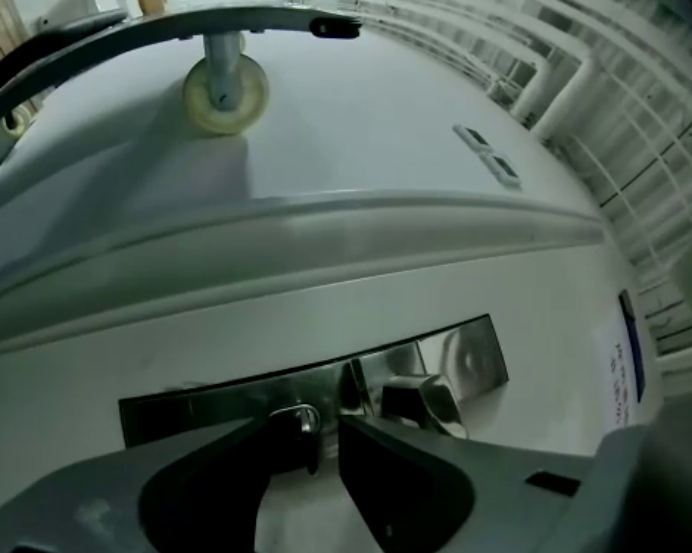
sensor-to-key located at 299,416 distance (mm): 120
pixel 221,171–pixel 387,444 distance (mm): 326
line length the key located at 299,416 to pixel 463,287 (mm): 189
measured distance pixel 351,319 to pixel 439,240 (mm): 151
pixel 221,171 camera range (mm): 254
